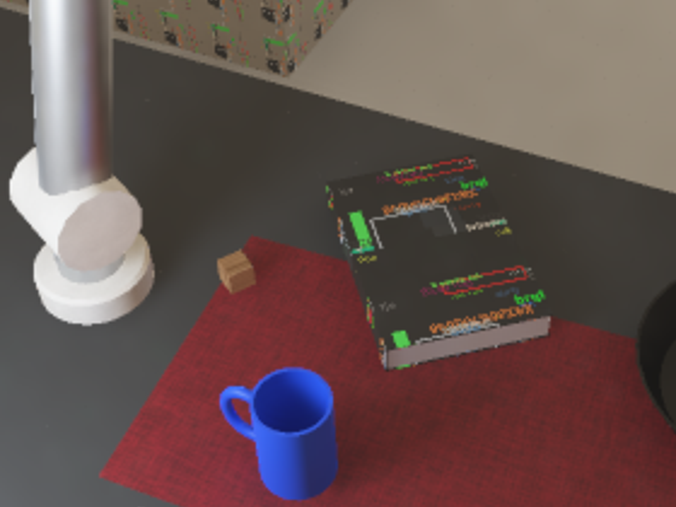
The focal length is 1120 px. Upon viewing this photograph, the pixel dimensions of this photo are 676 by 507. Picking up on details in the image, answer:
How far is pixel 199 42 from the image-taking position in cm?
241.2

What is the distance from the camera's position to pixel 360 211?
3.656 feet

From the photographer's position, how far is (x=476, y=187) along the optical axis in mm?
1132

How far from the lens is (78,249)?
99.4 cm

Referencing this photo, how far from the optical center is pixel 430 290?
1038 mm

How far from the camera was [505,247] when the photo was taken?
3.518 ft

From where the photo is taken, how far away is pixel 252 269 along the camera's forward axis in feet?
3.531

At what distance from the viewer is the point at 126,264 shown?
107.1cm

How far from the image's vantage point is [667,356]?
100.9 centimetres
